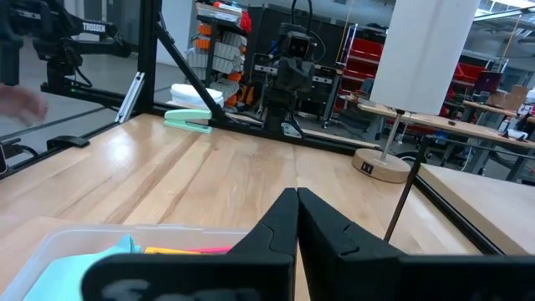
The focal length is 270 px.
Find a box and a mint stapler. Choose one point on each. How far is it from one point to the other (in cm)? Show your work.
Box: at (75, 239), depth: about 26.7 cm
Mint stapler: at (179, 117), depth: about 67.8 cm
Offset in the image plane: about 17.7 cm
Depth offset = 67.8 - 26.7 = 41.1 cm
Total distance = sqrt(offset in the image plane^2 + depth offset^2) = sqrt(17.7^2 + 41.1^2) = 44.7 cm
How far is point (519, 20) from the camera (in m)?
3.609
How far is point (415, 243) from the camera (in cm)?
41.8
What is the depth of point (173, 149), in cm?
56.0
